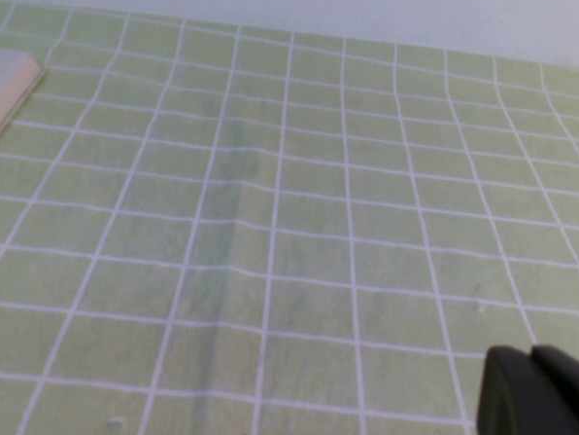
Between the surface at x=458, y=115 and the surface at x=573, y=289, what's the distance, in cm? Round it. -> 19
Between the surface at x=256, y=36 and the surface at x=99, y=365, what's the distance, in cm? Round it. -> 36
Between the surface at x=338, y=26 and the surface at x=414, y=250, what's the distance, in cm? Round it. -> 28
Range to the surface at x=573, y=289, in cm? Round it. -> 35
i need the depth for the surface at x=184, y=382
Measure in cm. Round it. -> 26
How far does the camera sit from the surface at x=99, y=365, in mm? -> 264
